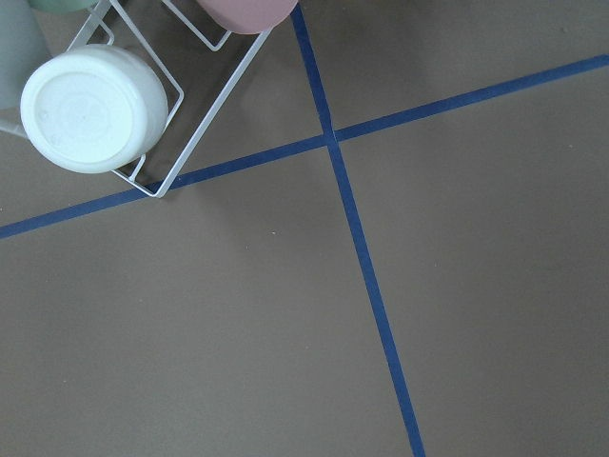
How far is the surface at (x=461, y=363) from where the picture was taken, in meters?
0.368

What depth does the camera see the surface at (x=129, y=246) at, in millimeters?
379

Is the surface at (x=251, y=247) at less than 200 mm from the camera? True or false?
False

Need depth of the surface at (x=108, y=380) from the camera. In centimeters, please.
38.2

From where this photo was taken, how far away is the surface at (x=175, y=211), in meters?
0.377

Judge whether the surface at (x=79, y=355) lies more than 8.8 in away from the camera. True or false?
True

